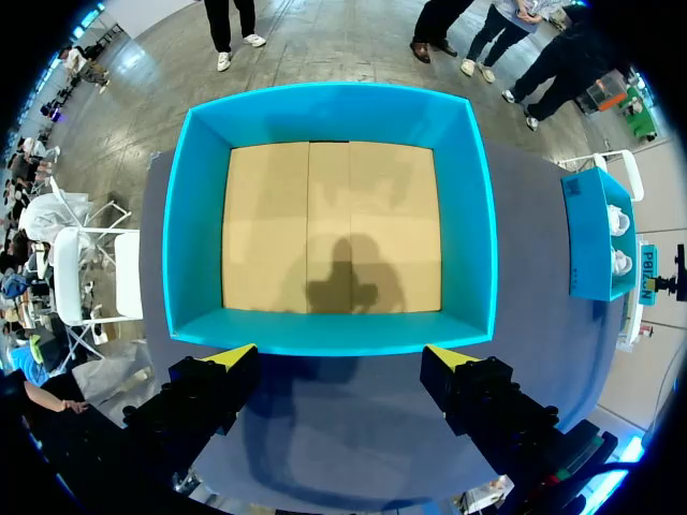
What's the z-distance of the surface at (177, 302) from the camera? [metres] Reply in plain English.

About 0.219 metres from the camera.

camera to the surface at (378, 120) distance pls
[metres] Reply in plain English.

Estimated at 0.277 metres.

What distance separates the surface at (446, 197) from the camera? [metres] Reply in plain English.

The camera is 0.311 metres from the surface at (446, 197).

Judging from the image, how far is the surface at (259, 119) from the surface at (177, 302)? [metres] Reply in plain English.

Roughly 0.268 metres in a straight line.

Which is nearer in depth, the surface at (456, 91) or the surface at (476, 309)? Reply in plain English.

The surface at (476, 309) is closer to the camera.

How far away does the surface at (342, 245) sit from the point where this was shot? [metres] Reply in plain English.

0.339 metres, roughly.

